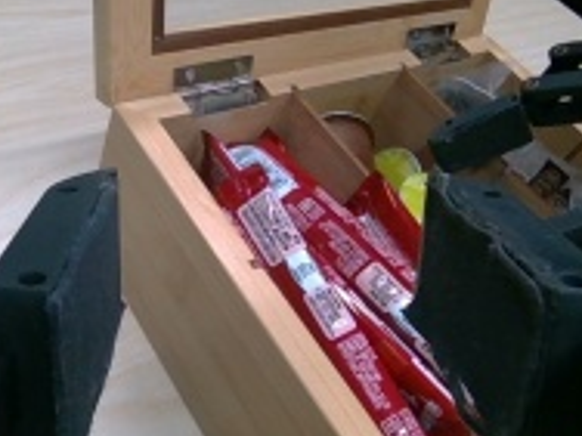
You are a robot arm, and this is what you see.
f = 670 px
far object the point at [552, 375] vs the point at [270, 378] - the point at [270, 378]
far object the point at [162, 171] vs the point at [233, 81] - the point at [233, 81]
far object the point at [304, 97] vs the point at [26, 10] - the point at [26, 10]
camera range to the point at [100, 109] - 33.9 cm
